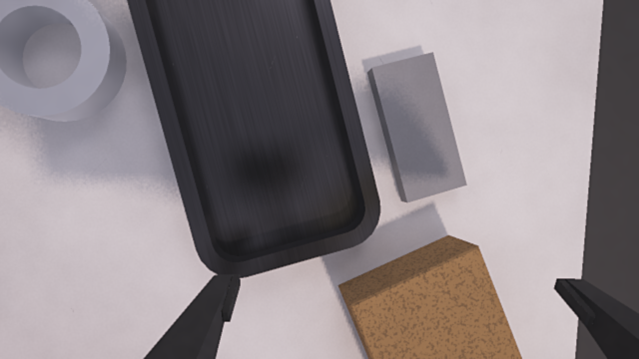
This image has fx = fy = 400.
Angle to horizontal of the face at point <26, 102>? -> Around 0°
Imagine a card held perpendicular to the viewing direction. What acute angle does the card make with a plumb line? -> Around 83°
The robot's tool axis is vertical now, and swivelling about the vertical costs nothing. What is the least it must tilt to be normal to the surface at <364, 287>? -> Around 90°
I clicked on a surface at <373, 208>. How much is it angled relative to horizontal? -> Around 0°
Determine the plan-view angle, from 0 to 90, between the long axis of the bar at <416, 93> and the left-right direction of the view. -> Around 75°
